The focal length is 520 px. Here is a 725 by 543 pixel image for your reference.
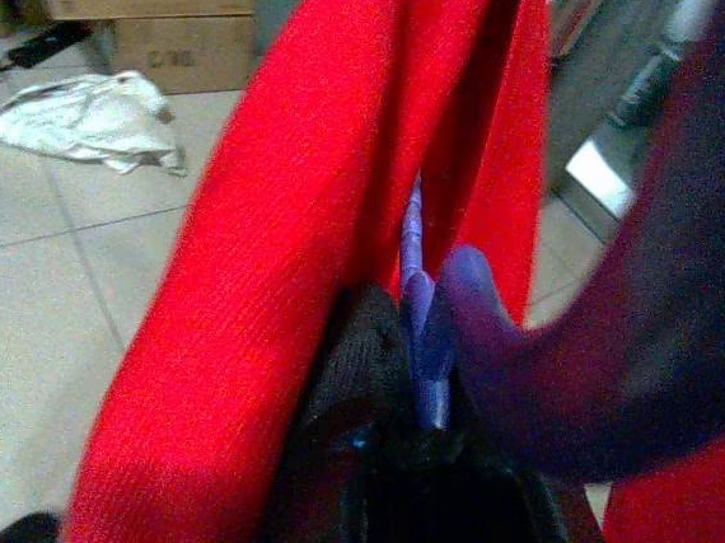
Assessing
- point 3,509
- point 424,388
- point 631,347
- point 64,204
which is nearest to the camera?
point 631,347

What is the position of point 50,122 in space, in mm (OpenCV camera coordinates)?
(-655, -312, 1079)

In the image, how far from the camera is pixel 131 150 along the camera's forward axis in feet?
3.486

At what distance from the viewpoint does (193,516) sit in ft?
0.202

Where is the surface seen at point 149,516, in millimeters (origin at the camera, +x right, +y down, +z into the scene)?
(-25, 29, 60)

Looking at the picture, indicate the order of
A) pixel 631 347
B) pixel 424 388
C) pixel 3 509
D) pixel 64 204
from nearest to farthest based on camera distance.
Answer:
pixel 631 347, pixel 424 388, pixel 3 509, pixel 64 204

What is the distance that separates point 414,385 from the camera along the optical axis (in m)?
0.070

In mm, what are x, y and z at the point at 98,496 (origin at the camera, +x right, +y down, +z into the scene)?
(-32, 27, 62)

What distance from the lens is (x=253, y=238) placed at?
6.9cm

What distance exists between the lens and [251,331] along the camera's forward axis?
0.066 m

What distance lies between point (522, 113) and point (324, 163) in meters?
0.081

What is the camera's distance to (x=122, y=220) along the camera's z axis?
1.019m

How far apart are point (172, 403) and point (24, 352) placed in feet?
3.023

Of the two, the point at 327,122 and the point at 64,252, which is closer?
the point at 327,122

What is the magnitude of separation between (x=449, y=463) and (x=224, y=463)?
0.027m

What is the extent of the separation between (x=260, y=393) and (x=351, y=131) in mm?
41

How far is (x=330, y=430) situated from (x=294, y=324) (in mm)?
15

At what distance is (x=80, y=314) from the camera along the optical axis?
2.888ft

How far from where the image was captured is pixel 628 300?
0.049 meters

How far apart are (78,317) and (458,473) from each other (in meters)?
0.957

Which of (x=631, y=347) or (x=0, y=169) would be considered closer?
(x=631, y=347)

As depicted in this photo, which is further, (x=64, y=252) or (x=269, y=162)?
(x=64, y=252)

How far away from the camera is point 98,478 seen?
0.062 meters
